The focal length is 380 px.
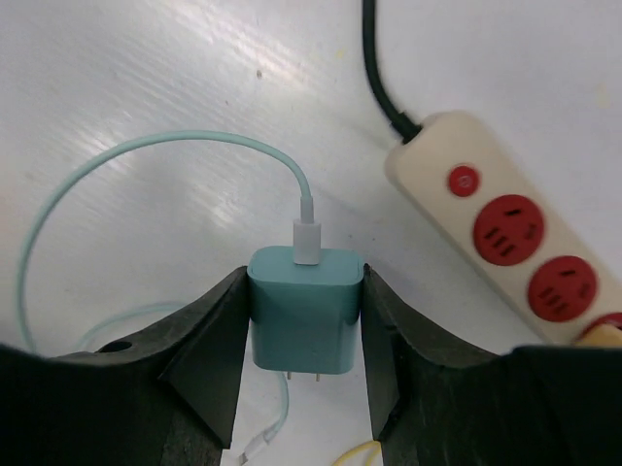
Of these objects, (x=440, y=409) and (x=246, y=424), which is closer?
(x=440, y=409)

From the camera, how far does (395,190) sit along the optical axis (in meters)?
0.213

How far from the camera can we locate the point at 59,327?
0.233 metres

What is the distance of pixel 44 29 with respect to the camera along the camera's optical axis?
0.637 feet

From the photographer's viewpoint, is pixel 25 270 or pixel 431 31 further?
pixel 25 270

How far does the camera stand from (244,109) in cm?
20.3

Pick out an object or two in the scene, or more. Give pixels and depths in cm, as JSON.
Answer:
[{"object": "power strip", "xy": [505, 238], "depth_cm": 18.8}, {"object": "teal charger", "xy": [305, 324], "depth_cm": 13.8}]

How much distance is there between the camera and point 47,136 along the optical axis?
20.7cm

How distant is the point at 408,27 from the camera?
0.194 metres

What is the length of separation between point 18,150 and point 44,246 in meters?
0.055

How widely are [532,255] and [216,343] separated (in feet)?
0.539

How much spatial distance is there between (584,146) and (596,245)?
0.059 m

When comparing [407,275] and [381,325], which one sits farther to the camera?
[407,275]

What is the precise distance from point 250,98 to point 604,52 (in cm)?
18.7

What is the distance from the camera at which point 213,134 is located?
20.6 centimetres

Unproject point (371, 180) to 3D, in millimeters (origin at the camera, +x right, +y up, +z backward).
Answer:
(29, 28, -212)

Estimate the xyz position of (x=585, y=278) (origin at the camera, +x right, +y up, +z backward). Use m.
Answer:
(0.136, -0.024, -0.193)

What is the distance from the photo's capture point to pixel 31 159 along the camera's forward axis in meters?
0.209
